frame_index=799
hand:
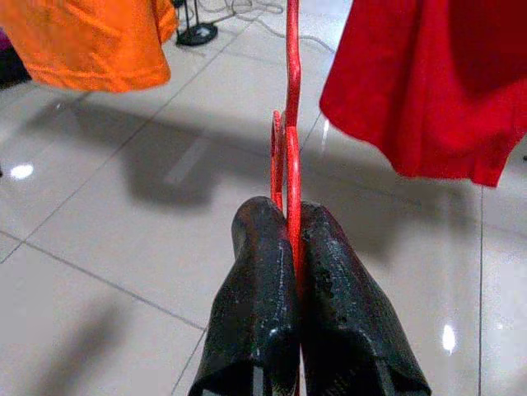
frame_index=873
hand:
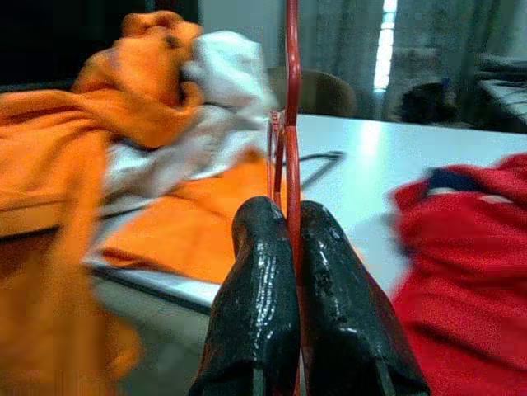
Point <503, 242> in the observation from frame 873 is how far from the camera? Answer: 19.6 centimetres
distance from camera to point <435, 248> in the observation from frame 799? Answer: 84.2 centimetres
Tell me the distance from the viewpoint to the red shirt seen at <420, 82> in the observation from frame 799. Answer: 32.5 centimetres
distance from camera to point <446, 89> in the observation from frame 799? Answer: 32.3 centimetres
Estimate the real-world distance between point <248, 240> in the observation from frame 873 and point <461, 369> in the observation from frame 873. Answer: 15.5 centimetres
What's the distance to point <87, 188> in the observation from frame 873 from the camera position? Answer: 30.2 centimetres
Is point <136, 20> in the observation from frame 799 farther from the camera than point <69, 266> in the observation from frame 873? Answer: yes
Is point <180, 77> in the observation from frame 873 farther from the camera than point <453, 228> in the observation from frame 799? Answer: no
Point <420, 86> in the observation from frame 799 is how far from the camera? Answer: 32.7 centimetres
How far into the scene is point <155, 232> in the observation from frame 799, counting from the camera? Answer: 86.9 centimetres
